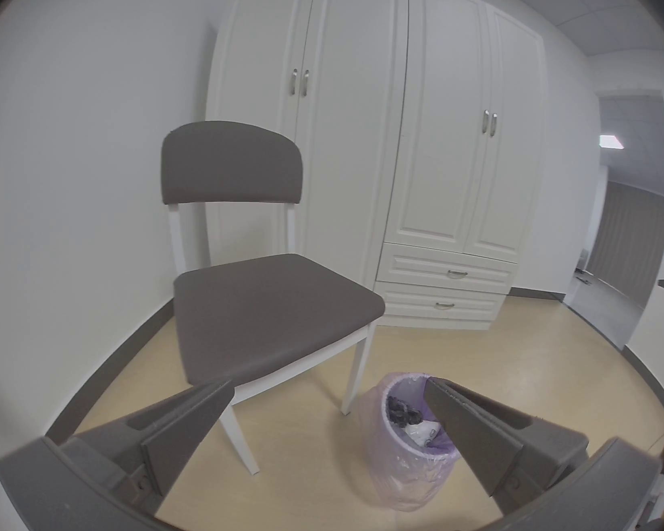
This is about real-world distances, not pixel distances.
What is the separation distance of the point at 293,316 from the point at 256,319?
64 mm

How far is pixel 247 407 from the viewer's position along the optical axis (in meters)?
0.557

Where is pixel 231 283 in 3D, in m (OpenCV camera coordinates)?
(-0.219, 0.037, 0.423)

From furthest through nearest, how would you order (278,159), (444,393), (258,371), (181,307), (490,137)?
(490,137) > (278,159) > (181,307) > (258,371) > (444,393)

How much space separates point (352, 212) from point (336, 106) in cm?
42.4

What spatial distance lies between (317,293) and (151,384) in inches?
28.82

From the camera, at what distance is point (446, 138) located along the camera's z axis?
0.716 meters

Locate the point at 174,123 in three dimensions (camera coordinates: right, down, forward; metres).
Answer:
(-0.739, -0.690, 0.730)

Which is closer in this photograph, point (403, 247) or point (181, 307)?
point (181, 307)

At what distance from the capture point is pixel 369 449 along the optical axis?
36.5cm

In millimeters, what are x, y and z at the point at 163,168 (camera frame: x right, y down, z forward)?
(-373, -223, 361)

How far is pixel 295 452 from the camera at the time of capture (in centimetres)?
44.5

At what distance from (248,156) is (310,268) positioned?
13.20 inches

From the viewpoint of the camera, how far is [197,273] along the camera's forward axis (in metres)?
0.448

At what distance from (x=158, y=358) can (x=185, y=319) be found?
653 mm

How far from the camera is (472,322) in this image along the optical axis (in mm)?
1049

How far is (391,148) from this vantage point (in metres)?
0.745

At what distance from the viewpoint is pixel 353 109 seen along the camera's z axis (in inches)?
27.19

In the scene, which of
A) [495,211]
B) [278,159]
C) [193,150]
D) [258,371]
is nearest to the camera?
[258,371]

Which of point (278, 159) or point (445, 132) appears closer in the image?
point (278, 159)

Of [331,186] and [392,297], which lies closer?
[331,186]

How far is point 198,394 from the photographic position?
0.064 meters

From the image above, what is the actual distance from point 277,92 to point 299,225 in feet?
1.804
